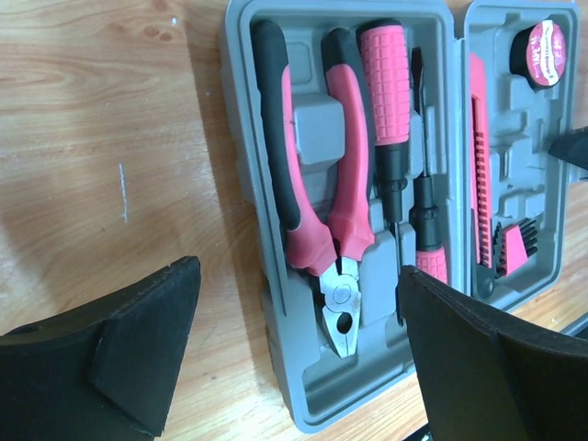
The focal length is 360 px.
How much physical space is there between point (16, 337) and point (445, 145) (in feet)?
0.636

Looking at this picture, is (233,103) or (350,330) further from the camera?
(350,330)

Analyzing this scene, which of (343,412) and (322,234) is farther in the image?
(343,412)

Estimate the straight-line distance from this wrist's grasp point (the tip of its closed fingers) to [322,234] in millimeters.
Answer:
21

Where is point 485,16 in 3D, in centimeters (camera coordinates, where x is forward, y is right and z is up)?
(19.4, 10.2, 11.3)

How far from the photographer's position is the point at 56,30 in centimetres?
12.1

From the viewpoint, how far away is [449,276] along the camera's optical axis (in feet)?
0.704

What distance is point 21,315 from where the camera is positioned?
0.130 meters

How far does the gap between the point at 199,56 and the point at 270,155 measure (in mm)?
51

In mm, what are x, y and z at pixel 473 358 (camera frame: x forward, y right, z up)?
(83, 41, -31)

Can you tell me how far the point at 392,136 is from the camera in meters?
0.172

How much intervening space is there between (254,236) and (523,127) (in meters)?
0.206

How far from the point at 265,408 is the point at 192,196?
12.2 centimetres

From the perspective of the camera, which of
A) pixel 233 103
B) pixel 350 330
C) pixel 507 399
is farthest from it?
pixel 350 330

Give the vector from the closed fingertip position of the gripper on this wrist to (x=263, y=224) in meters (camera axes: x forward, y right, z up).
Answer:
(-0.004, -0.014, 0.018)

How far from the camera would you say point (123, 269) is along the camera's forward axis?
145 mm

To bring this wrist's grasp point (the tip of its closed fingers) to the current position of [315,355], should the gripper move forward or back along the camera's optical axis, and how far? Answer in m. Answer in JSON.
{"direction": "forward", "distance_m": 0.026}

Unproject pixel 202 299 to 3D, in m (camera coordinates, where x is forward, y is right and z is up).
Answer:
(0.165, -0.045, -0.035)

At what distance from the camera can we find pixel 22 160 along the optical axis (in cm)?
12.2

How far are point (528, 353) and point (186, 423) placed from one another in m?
0.161

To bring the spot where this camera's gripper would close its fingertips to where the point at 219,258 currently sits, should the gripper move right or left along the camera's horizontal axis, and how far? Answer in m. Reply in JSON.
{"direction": "left", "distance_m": 0.036}

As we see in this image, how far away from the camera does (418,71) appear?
183 mm

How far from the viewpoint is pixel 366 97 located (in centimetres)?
16.1

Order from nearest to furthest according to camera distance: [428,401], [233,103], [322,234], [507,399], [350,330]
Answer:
[507,399] < [428,401] < [233,103] < [322,234] < [350,330]

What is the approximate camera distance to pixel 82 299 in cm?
13.9

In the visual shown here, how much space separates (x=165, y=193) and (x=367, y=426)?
20.2cm

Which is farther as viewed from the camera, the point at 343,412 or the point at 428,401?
the point at 343,412
